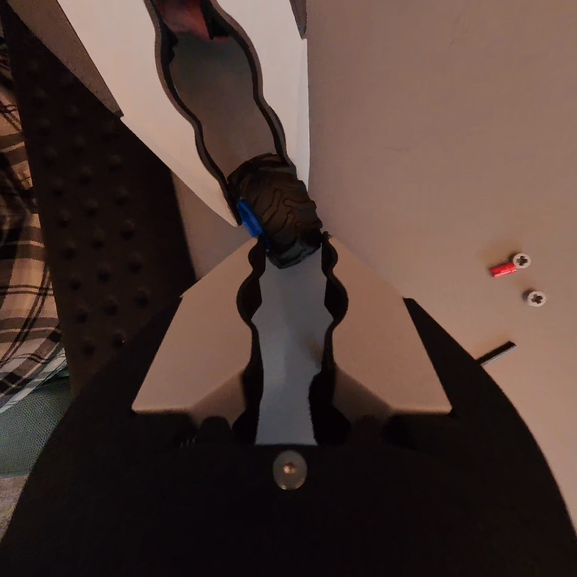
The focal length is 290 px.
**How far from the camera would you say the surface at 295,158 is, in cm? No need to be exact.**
13

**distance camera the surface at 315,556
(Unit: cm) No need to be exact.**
4

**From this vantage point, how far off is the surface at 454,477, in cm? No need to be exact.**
5

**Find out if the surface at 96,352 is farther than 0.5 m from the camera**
No.

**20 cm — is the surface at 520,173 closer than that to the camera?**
Yes.

